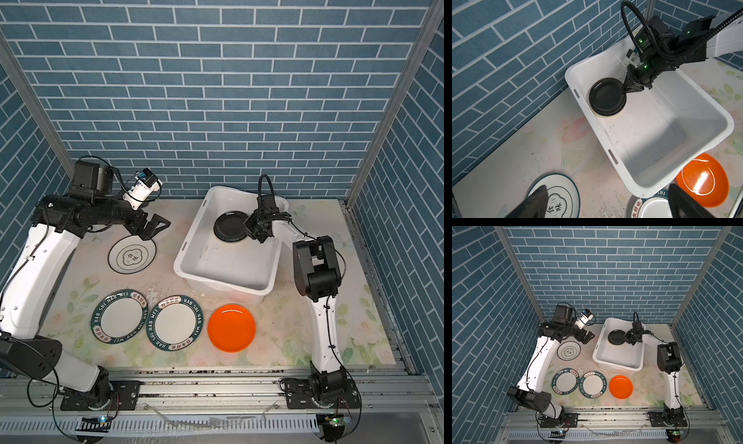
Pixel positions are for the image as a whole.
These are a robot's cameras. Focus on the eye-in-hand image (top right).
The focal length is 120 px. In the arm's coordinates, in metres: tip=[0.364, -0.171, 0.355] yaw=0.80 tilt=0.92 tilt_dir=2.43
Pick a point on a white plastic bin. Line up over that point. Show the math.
White plastic bin: pixel (645, 188)
Spot straight below the gripper: (613, 185)
Error right in the picture ≈ 0.071 m
Error up in the picture ≈ -0.005 m
Picture right, in the arm's axes = (cos(yaw), sin(yaw)) = (cos(0.80), sin(0.80)) = (0.697, 0.717)
Picture up, in the arm's axes = (-sin(yaw), cos(yaw)) = (-0.717, 0.697)
Move = error right · picture right + error up · picture up = 0.071 · (0.697, 0.717) + (-0.005) · (-0.717, 0.697) = (0.053, 0.047) m
Target = tip + move = (0.364, -0.171) + (0.053, 0.047) = (0.417, -0.124) m
Distance to move = √(0.053² + 0.047²) = 0.071 m
Lined up before the move (within 0.02 m)? 0.071 ≥ 0.02, so no
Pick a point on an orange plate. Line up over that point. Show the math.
Orange plate: pixel (702, 177)
Spot straight below the gripper: (613, 185)
Error right in the picture ≈ 0.285 m
Error up in the picture ≈ 0.019 m
Picture right, in the arm's axes = (cos(yaw), sin(yaw)) = (cos(0.80), sin(0.80)) = (0.697, 0.717)
Picture up, in the arm's axes = (-sin(yaw), cos(yaw)) = (-0.717, 0.697)
Move = error right · picture right + error up · picture up = 0.285 · (0.697, 0.717) + 0.019 · (-0.717, 0.697) = (0.185, 0.218) m
Target = tip + move = (0.364, -0.171) + (0.185, 0.218) = (0.549, 0.047) m
Distance to move = √(0.185² + 0.218²) = 0.286 m
Lined up before the move (within 0.02 m)? 0.286 ≥ 0.02, so no
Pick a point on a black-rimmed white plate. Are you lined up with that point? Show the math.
Black-rimmed white plate: pixel (558, 198)
Spot straight below the gripper: (613, 185)
Error right in the picture ≈ -0.177 m
Error up in the picture ≈ -0.036 m
Picture right, in the arm's axes = (cos(yaw), sin(yaw)) = (cos(0.80), sin(0.80)) = (0.697, 0.717)
Picture up, in the arm's axes = (-sin(yaw), cos(yaw)) = (-0.717, 0.697)
Move = error right · picture right + error up · picture up = -0.177 · (0.697, 0.717) + (-0.036) · (-0.717, 0.697) = (-0.098, -0.152) m
Target = tip + move = (0.364, -0.171) + (-0.098, -0.152) = (0.266, -0.323) m
Distance to move = √((-0.098)² + (-0.152)²) = 0.181 m
Lined up (within 0.02 m)? 0.181 ≥ 0.02, so no
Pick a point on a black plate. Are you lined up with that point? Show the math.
Black plate: pixel (606, 96)
Spot straight below the gripper: (613, 185)
Error right in the picture ≈ -0.022 m
Error up in the picture ≈ 0.303 m
Picture right, in the arm's axes = (cos(yaw), sin(yaw)) = (cos(0.80), sin(0.80)) = (0.697, 0.717)
Picture up, in the arm's axes = (-sin(yaw), cos(yaw)) = (-0.717, 0.697)
Move = error right · picture right + error up · picture up = -0.022 · (0.697, 0.717) + 0.303 · (-0.717, 0.697) = (-0.233, 0.195) m
Target = tip + move = (0.364, -0.171) + (-0.233, 0.195) = (0.131, 0.024) m
Distance to move = √((-0.233)² + 0.195²) = 0.304 m
Lined up (within 0.02 m)? 0.304 ≥ 0.02, so no
